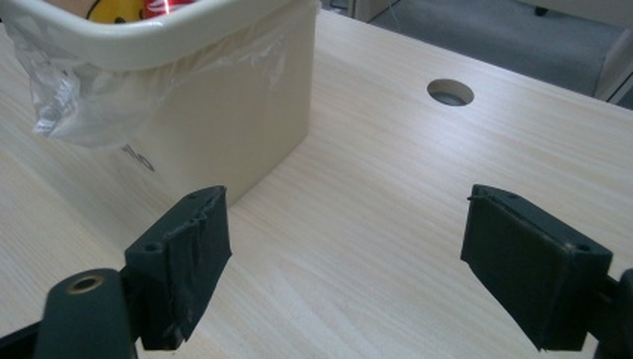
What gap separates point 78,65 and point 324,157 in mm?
183

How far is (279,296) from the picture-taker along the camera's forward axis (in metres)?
0.211

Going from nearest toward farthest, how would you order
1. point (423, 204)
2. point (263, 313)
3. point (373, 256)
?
point (263, 313)
point (373, 256)
point (423, 204)

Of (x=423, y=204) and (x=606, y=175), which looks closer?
(x=423, y=204)

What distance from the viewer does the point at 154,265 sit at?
6.3 centimetres

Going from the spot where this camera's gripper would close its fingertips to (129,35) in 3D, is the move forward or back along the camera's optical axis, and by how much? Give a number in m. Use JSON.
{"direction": "forward", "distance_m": 0.019}

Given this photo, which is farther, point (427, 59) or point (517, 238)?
point (427, 59)

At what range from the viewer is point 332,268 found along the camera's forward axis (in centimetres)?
22.3

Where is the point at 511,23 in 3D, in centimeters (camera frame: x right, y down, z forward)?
(107.9, -86.2, 177.9)

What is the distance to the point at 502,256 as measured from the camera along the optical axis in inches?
3.12

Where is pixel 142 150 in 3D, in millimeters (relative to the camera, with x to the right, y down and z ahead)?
(-111, -19, 206)

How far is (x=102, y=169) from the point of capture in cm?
27.7

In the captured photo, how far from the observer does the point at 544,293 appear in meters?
0.068

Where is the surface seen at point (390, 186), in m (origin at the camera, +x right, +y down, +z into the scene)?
(0.061, 0.006, 0.268)

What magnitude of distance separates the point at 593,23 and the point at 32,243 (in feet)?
8.268

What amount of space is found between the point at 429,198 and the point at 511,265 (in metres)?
0.190

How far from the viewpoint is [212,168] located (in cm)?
21.6

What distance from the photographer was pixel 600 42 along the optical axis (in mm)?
1663

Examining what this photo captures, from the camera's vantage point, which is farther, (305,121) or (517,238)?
(305,121)

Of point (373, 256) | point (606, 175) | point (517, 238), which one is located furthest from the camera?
point (606, 175)

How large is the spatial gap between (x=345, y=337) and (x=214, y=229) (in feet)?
0.481

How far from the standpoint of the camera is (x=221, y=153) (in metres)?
0.213

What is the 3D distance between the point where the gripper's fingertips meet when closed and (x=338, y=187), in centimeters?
15.4

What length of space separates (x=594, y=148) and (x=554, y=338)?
31.7 cm

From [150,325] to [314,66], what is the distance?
13.88 inches

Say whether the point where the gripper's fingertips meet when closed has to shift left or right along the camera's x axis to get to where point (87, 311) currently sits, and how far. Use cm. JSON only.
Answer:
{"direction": "left", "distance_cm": 4.6}

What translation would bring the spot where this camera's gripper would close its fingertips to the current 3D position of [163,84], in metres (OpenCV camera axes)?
(-0.080, -0.051, 0.038)
